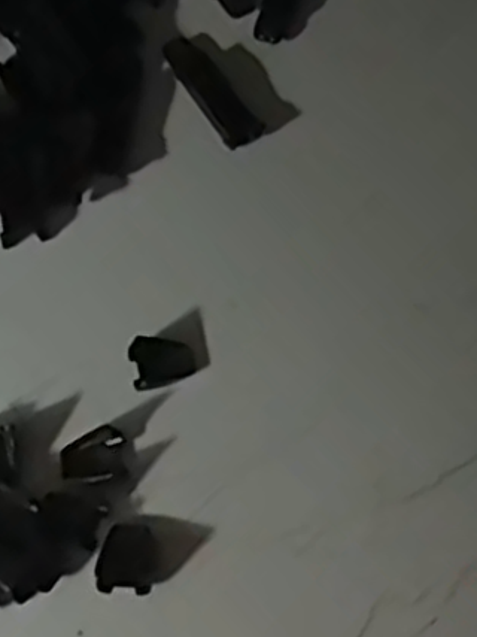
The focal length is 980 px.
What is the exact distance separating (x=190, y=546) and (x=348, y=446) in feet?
0.225

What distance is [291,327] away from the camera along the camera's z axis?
1.274 feet

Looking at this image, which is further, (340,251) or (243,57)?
(243,57)

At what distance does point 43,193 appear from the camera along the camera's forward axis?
0.409 m

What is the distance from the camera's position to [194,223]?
408mm

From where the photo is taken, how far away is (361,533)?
0.356 m

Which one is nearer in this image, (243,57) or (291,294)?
(291,294)

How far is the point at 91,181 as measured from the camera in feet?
1.360

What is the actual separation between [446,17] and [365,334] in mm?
181

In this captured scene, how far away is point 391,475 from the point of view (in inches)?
14.33

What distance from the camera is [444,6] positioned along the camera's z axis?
1.548ft

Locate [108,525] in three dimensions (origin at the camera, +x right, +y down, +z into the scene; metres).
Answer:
(-0.046, 0.073, 0.349)

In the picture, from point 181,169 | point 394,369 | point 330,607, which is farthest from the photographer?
point 181,169

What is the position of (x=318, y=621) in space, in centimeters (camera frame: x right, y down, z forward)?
(2.7, 10.3, 34.3)

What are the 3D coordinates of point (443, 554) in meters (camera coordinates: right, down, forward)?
(0.072, 0.082, 0.351)

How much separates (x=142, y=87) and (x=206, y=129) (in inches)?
1.42

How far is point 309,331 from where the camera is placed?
38.8cm

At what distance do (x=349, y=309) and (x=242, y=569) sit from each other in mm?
109

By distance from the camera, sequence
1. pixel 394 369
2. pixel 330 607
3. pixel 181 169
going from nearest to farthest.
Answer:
pixel 330 607 < pixel 394 369 < pixel 181 169

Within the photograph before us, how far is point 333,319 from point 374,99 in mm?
114

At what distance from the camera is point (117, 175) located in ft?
1.370

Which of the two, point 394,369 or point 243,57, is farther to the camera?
point 243,57

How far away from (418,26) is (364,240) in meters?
0.129
